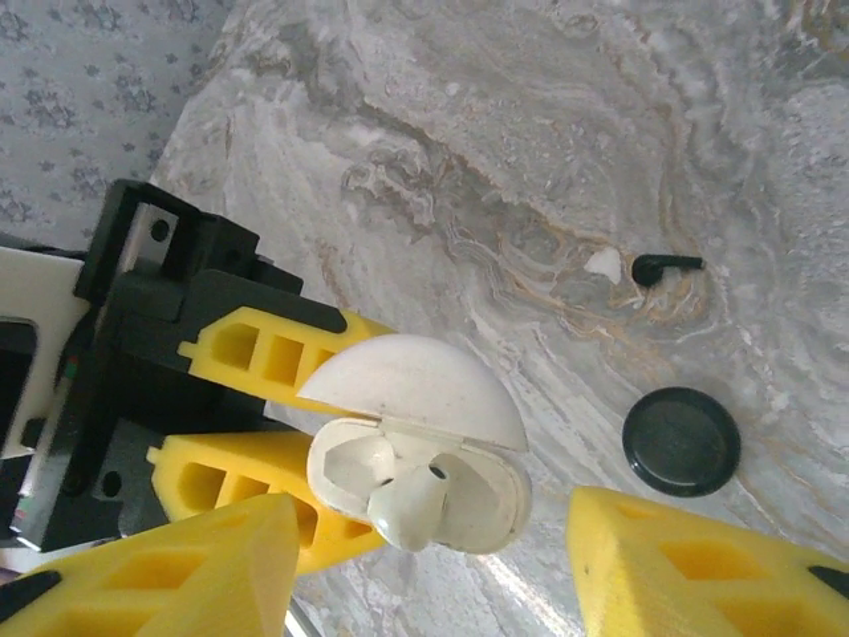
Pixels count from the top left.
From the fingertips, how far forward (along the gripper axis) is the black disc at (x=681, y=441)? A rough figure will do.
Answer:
about 0.11 m
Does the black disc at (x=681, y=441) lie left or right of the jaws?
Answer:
right
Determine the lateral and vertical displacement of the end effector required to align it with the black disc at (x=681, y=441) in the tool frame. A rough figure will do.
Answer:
right: 0.11 m, down: 0.08 m
